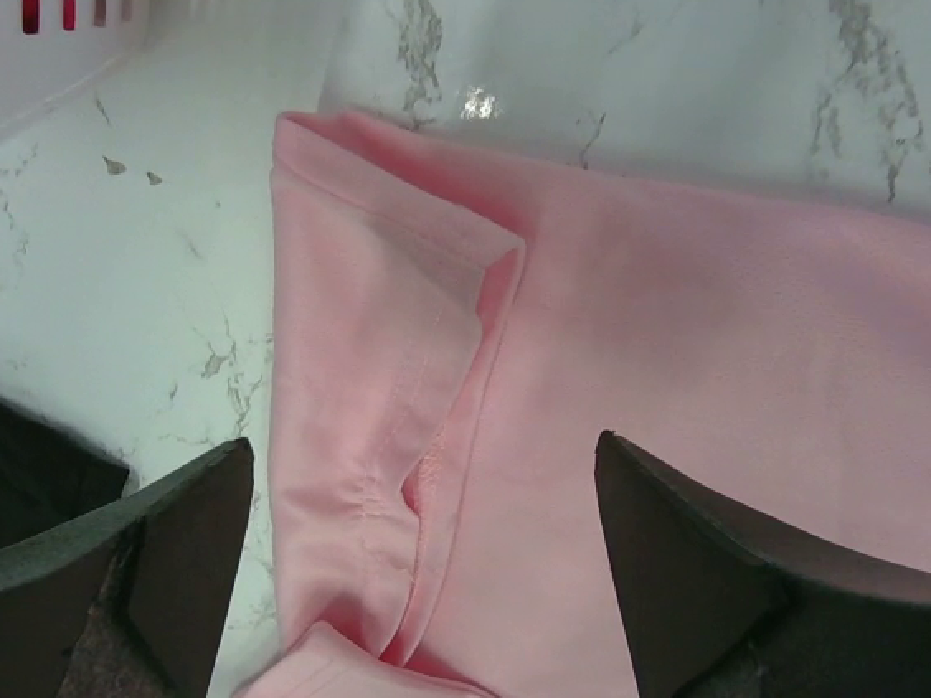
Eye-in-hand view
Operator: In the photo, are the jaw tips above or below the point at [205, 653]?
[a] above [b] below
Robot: [a]
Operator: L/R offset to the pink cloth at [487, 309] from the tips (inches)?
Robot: 0.7 inches to the right
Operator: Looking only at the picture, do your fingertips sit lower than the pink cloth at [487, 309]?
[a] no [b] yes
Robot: [b]
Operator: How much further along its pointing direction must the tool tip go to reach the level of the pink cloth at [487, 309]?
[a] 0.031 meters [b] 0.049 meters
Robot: [b]
